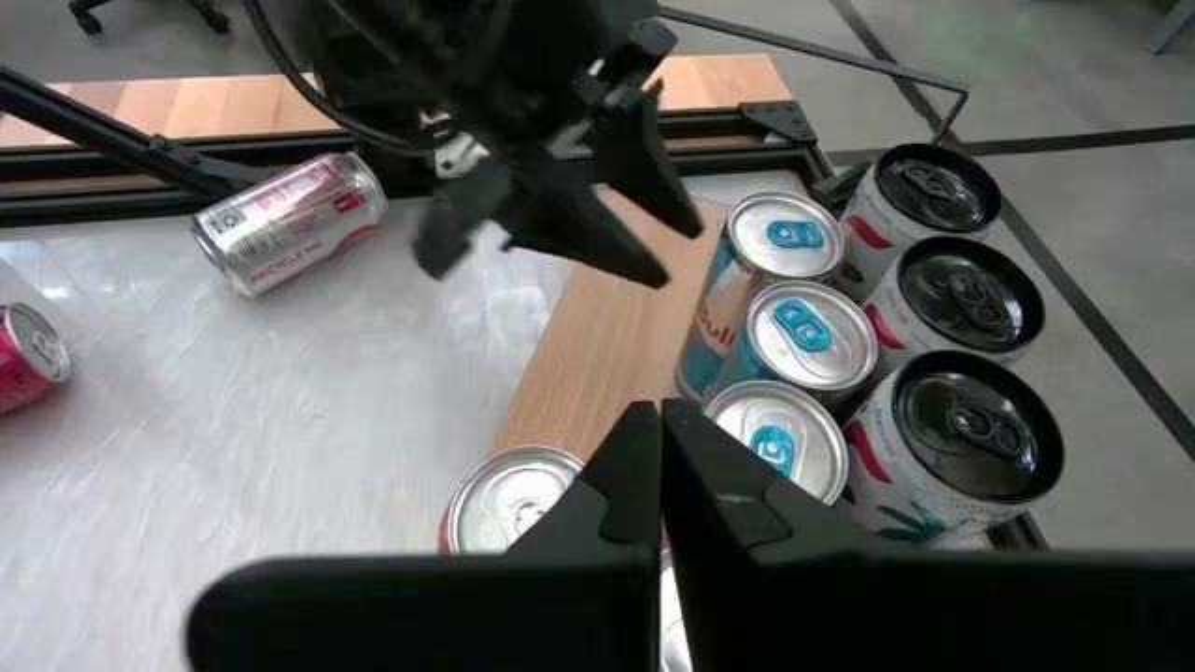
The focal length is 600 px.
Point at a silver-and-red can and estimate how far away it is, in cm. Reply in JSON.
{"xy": [292, 221], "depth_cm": 41.4}
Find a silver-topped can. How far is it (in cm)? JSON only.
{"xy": [807, 342], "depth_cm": 23.3}
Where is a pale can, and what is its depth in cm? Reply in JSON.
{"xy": [953, 432], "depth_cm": 19.1}
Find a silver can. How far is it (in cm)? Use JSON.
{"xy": [781, 234], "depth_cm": 26.5}
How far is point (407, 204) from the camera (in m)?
0.500
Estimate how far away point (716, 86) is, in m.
0.623
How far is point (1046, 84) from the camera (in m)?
2.132
